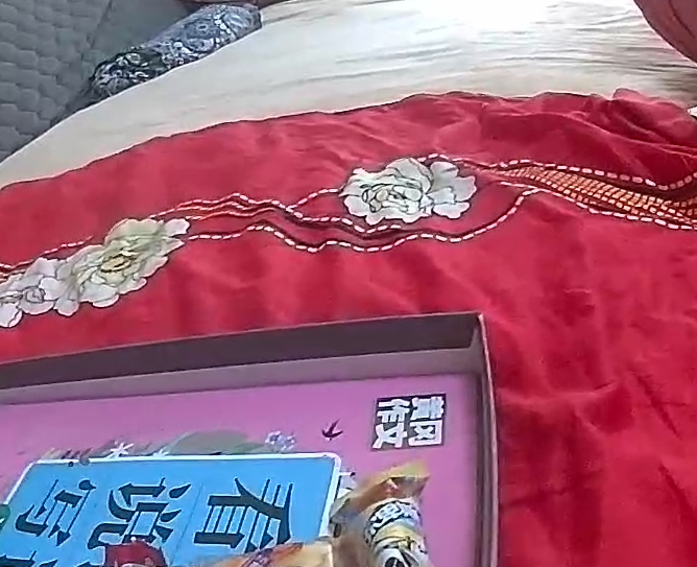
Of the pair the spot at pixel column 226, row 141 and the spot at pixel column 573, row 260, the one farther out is the spot at pixel column 226, row 141.
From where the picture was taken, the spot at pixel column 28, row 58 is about 111.0 cm away.
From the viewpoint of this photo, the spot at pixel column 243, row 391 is 31.0 cm away.
